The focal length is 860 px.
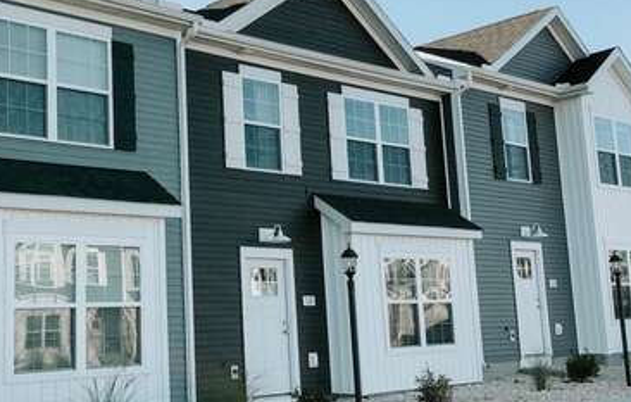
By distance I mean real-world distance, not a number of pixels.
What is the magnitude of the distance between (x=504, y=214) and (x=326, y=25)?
542 centimetres

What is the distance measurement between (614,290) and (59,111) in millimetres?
12915

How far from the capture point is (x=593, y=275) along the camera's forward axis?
18.6 metres

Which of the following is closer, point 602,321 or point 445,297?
point 445,297

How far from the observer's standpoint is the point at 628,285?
19558 millimetres

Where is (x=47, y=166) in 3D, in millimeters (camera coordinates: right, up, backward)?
(-3267, 419, -10263)

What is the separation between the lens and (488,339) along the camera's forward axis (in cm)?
1657

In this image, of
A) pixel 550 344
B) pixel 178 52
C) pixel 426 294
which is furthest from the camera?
pixel 550 344

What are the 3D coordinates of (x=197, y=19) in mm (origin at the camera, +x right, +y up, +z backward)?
(-1691, 2599, -12238)

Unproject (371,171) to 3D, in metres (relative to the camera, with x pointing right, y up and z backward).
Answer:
(0.97, 0.52, -15.42)

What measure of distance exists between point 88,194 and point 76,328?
5.17 ft

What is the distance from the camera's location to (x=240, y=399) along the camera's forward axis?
32.9 feet

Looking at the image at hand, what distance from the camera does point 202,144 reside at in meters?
12.7

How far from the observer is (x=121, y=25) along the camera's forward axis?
11.5 metres

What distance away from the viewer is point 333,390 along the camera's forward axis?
13.8 meters

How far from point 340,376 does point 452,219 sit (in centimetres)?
367

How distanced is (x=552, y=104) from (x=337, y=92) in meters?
6.30

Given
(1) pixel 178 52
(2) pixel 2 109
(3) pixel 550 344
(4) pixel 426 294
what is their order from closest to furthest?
(2) pixel 2 109, (1) pixel 178 52, (4) pixel 426 294, (3) pixel 550 344

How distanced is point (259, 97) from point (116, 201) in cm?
416

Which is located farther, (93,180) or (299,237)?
(299,237)

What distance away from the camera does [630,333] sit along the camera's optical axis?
19.3m

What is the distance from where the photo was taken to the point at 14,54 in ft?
33.8

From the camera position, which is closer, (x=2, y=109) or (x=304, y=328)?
(x=2, y=109)
